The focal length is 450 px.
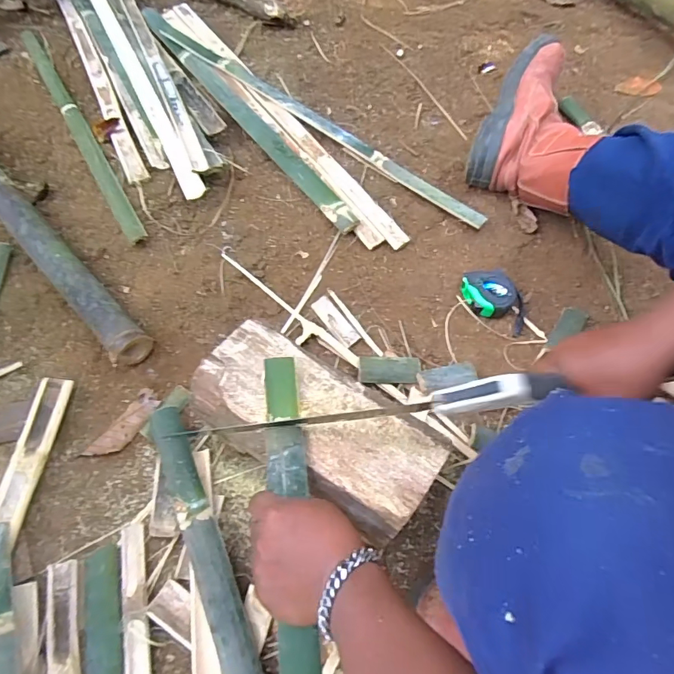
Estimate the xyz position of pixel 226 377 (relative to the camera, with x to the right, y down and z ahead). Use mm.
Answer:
(-117, 42, 473)

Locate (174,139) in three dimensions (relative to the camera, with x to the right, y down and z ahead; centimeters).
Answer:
(-28.0, -34.0, 77.3)

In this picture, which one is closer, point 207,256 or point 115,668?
point 115,668

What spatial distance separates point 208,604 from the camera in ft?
1.553

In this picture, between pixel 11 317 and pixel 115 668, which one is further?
pixel 11 317

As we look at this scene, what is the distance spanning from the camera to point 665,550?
14.7cm

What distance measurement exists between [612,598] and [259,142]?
832 millimetres

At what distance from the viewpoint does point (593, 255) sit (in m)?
0.720

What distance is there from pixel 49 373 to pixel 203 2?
100.8cm

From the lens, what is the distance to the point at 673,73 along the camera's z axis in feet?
3.087

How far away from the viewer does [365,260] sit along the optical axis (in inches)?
27.81

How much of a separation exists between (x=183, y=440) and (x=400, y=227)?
45.8cm

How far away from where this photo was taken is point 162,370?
0.618 metres

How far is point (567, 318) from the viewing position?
2.185 ft

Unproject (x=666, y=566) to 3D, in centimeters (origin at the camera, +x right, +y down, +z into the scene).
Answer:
(10.6, 7.4, 14.5)

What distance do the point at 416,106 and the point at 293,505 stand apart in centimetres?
77.4

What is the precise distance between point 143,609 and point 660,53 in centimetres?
137.7

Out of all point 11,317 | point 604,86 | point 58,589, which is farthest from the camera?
point 604,86

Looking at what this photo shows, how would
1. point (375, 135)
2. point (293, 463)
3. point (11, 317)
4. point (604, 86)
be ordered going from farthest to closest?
point (604, 86), point (375, 135), point (11, 317), point (293, 463)

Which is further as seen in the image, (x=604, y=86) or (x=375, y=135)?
(x=604, y=86)

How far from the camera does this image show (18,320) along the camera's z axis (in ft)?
2.178

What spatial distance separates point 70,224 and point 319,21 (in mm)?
732

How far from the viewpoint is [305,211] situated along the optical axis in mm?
748
